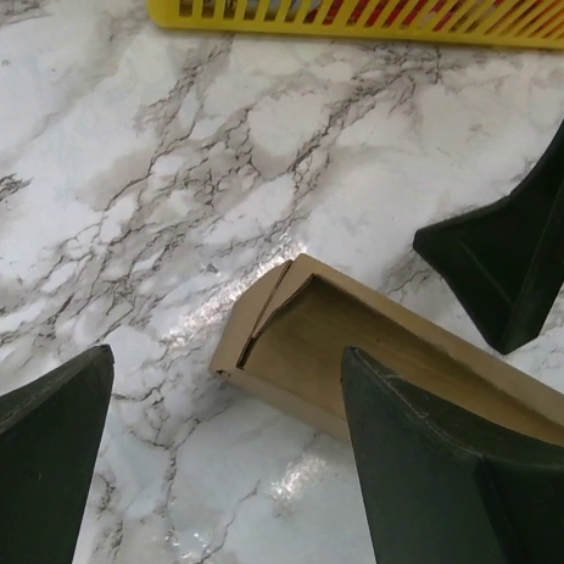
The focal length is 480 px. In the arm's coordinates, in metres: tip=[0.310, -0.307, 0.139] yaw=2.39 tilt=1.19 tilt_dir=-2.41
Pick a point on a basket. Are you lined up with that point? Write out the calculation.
Basket: pixel (514, 23)
Where the gripper would land if lowered straight down: (184, 397)
Gap right in the picture ≈ 0.239 m
Gap up in the picture ≈ 0.285 m
Picture right, in the arm's axes = (cos(yaw), sin(yaw)) = (cos(2.39), sin(2.39)) = (-0.731, 0.683)
Picture up, in the arm's axes = (-sin(yaw), cos(yaw)) = (-0.683, -0.731)
Move = gap right × picture right + gap up × picture up = 0.239 × (-0.731, 0.683) + 0.285 × (-0.683, -0.731) = (-0.369, -0.045) m
Goal = tip + move = (0.310, -0.307) + (-0.369, -0.045) = (-0.059, -0.352) m
Length of the move = √((-0.369)² + (-0.045)²) = 0.372 m
Lined up (within 0.02 m)? 0.372 ≥ 0.02, so no
